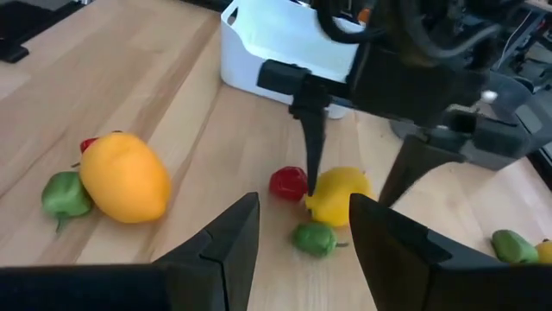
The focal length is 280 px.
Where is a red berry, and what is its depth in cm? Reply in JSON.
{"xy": [288, 187], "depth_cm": 26.6}
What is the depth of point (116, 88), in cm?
31.3
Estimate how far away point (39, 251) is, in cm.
19.3
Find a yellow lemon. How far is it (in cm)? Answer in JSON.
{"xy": [125, 180], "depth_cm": 19.1}
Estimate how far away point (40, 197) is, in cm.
21.7
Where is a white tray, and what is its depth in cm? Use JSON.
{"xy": [272, 31], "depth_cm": 42.7}
